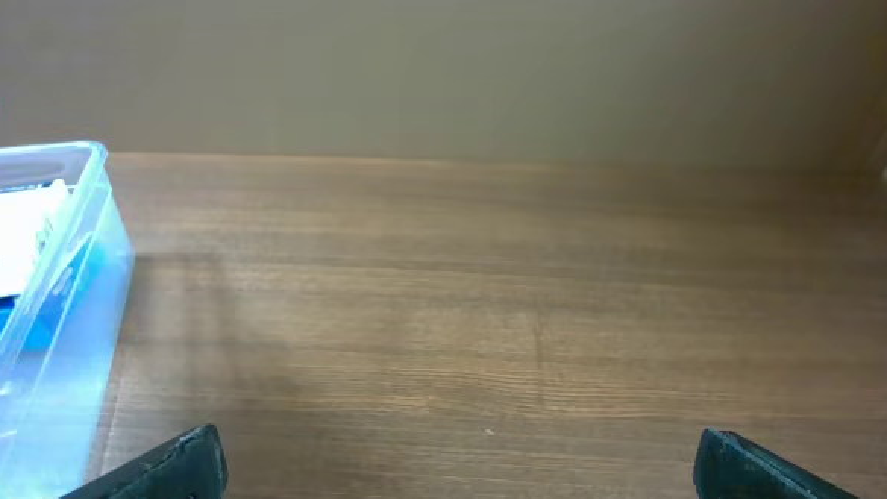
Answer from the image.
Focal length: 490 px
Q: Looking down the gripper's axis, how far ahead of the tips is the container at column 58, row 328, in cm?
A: About 14.7 centimeters.
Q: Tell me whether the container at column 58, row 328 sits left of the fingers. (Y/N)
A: Y
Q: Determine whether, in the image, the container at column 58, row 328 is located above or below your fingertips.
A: Above.
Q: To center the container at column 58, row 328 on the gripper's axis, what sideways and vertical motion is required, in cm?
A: 21.9 centimeters left / 6.3 centimeters down.
